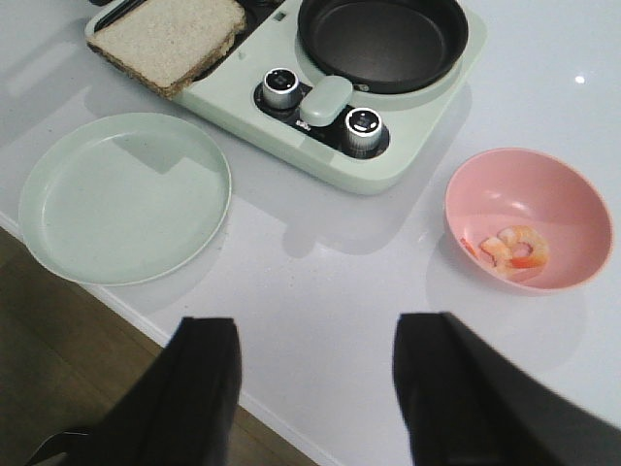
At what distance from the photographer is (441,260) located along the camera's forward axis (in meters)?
0.430

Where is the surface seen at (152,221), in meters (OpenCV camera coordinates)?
(-0.140, 0.000, 0.433)

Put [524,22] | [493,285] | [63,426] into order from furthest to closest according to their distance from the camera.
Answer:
[63,426]
[524,22]
[493,285]

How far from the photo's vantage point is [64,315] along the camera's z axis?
3.823ft

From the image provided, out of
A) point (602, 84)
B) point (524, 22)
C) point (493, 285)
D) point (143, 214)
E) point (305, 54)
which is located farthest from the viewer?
point (524, 22)

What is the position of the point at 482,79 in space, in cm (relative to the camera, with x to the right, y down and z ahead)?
(19.8, -16.1, 54.3)

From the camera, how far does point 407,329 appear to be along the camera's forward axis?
104 millimetres

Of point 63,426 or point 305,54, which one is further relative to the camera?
point 63,426

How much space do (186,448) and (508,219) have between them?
420 millimetres

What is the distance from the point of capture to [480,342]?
9.6 cm

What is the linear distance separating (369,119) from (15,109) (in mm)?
373

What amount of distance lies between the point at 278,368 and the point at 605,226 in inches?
11.26

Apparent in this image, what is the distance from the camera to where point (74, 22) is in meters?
0.570

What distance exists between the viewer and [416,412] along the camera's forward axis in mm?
92

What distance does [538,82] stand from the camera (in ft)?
1.781

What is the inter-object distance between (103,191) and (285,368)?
23.6 centimetres

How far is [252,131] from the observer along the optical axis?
433 millimetres

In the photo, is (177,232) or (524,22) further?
(524,22)

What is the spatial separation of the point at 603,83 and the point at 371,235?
34.0 cm

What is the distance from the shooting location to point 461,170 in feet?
1.326

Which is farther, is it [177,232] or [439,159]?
[439,159]

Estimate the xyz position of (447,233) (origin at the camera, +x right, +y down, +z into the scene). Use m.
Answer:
(0.114, 0.010, 0.390)

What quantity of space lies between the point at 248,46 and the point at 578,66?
1.251ft
